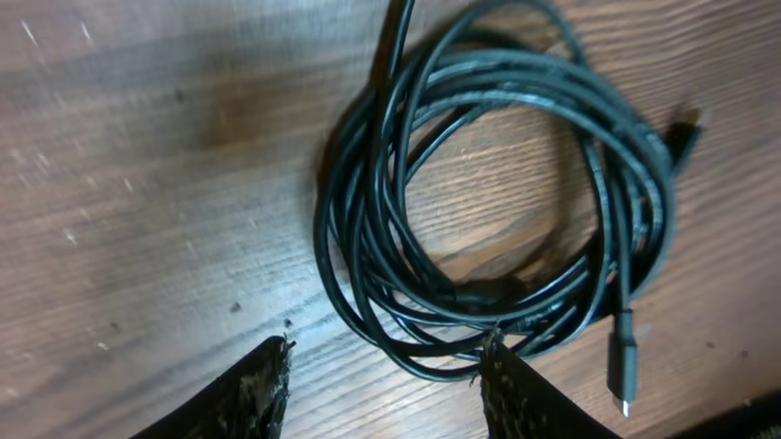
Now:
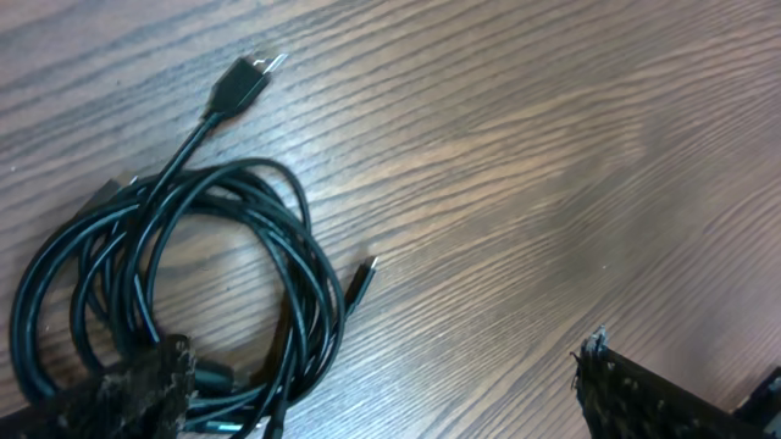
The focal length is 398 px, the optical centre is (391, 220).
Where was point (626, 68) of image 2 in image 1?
out of view
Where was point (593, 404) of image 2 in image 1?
on the gripper
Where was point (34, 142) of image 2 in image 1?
out of view
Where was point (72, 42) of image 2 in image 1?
out of view
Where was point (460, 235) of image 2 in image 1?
out of view
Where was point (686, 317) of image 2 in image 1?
out of view
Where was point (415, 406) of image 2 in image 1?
[288, 261]
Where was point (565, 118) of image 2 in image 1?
out of view
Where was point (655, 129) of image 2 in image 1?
out of view
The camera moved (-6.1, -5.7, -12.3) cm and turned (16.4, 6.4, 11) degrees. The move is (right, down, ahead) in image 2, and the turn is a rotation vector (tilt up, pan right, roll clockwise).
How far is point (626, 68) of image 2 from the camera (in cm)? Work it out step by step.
Same point in image 1: out of view, so can't triangulate
Depth ≈ 32.3 cm
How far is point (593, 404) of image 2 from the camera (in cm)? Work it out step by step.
Same point in image 1: it moves with the camera, so can't triangulate
Depth ≈ 8.9 cm
